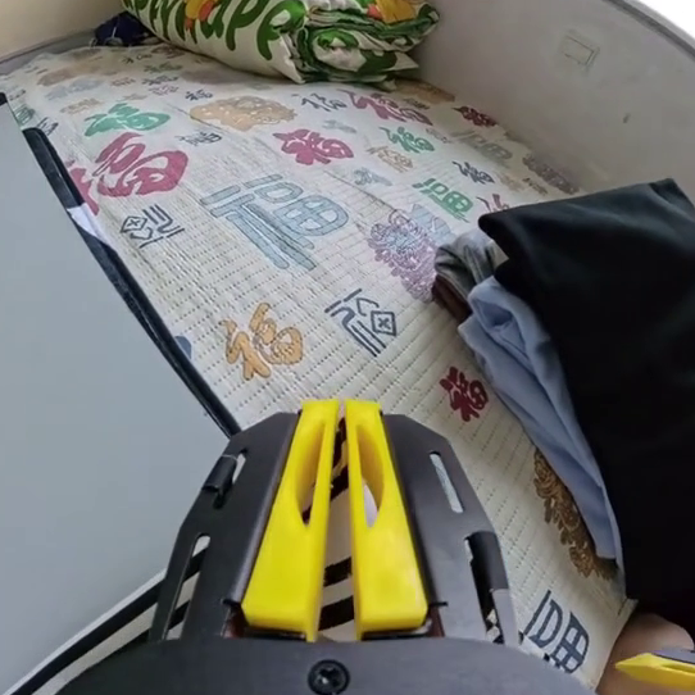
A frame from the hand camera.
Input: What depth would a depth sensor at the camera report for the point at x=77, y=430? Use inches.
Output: Around 9.5 inches
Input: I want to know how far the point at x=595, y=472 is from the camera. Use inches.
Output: Around 11.8 inches
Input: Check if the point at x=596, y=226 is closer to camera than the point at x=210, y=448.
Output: No
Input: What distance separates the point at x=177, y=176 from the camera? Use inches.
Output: Around 19.3 inches
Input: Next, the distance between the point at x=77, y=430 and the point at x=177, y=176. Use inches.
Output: Around 16.3 inches
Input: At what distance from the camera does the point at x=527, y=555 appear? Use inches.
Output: Around 11.4 inches
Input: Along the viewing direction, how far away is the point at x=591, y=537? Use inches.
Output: Around 12.5 inches
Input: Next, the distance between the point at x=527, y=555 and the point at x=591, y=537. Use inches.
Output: Around 4.2 inches
